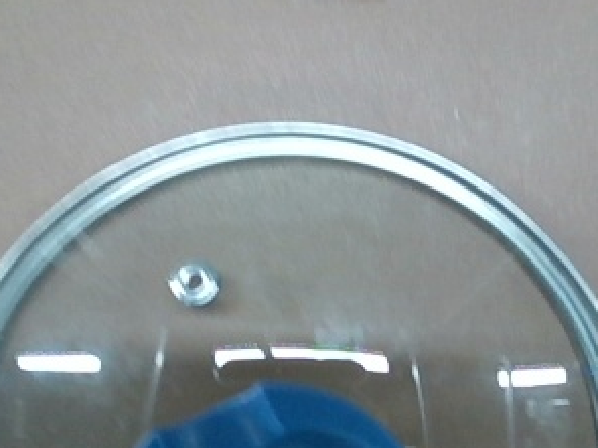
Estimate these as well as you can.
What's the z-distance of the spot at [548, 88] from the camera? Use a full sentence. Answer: From the viewpoint of this photo, the spot at [548, 88] is 19.6 cm away.
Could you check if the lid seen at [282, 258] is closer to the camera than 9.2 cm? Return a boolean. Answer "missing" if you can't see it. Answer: false
